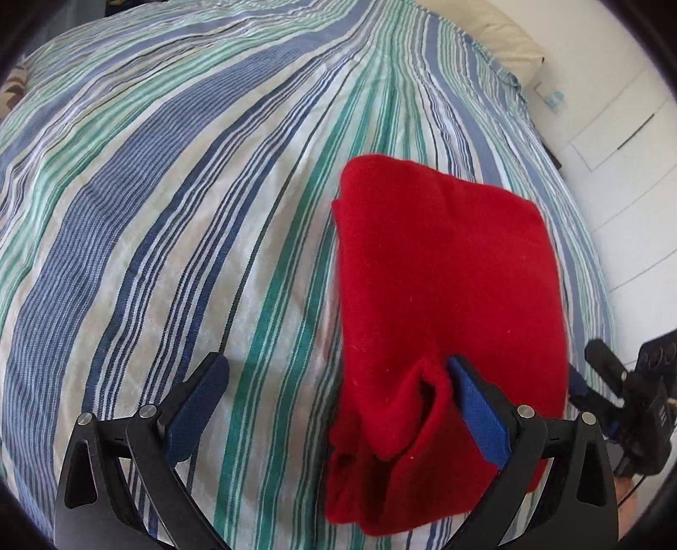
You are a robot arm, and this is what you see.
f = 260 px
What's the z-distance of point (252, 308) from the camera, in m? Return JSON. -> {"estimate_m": 0.118}
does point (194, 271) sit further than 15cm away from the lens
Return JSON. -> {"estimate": false}
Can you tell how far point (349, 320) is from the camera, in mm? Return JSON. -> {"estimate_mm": 114}
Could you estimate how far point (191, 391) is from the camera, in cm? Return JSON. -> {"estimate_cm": 7.5}
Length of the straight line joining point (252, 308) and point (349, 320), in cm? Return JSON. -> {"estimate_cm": 4.5}
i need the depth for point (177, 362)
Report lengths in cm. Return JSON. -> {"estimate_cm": 9.5}
